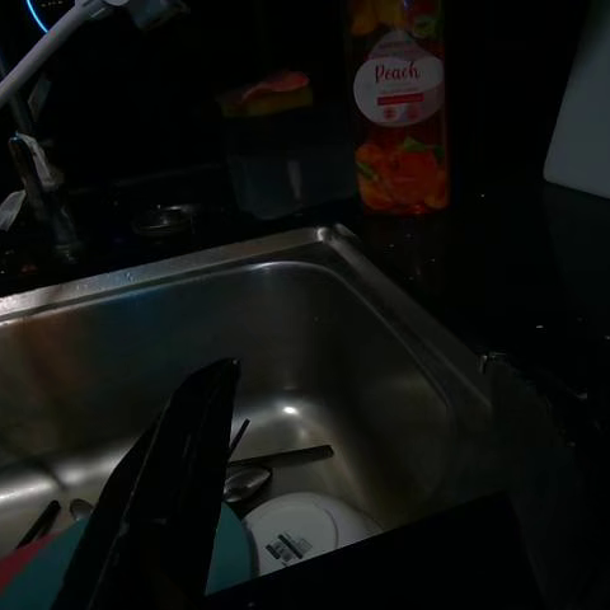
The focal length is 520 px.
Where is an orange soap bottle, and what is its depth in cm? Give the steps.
Position in the image: (397, 38)
Edge pixels: (356, 108), (444, 105)
Size in the image = √((444 - 356)² + (108 - 105)²) = 88 px
Actual size ≈ 7.7 cm
Distance = focal length × actual size / size in the image = 520 × 7.7 / 88 = 45.5 cm
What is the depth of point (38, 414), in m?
0.533
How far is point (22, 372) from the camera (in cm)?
51.3
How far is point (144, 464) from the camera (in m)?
0.072
